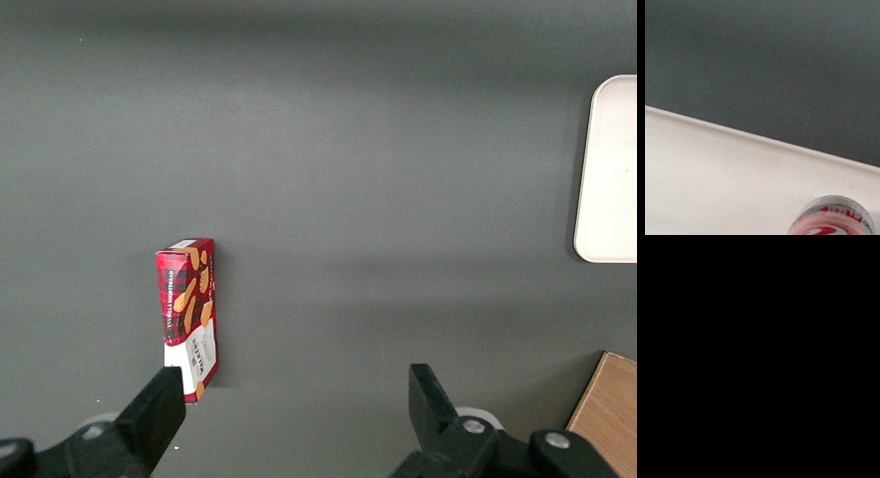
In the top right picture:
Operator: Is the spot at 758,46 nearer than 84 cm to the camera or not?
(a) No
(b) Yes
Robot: b
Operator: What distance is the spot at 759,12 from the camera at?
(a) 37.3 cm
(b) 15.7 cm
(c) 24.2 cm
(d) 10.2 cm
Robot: a
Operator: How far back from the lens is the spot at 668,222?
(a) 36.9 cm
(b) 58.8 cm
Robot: a
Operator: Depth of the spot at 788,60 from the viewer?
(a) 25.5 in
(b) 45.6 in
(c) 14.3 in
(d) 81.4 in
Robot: c
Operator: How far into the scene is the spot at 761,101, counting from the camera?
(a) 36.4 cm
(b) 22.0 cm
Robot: a
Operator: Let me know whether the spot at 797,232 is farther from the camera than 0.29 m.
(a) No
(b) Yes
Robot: a
